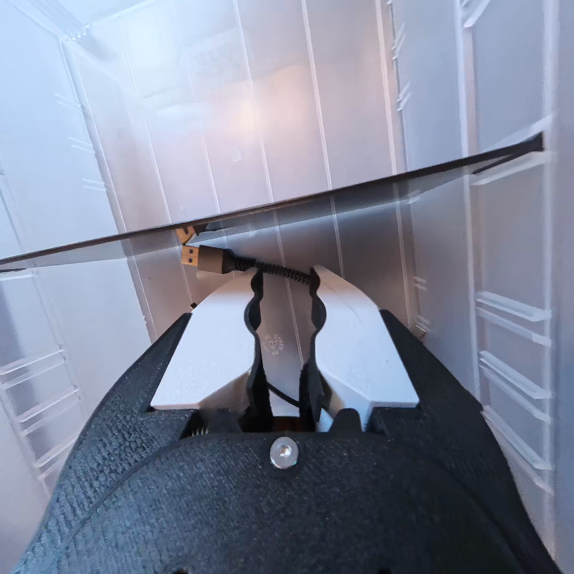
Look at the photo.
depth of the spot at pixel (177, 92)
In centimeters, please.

14.0 cm.

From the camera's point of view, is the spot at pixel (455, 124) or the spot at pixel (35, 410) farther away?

The spot at pixel (35, 410).

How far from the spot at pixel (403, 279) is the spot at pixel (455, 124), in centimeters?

7.6 cm.

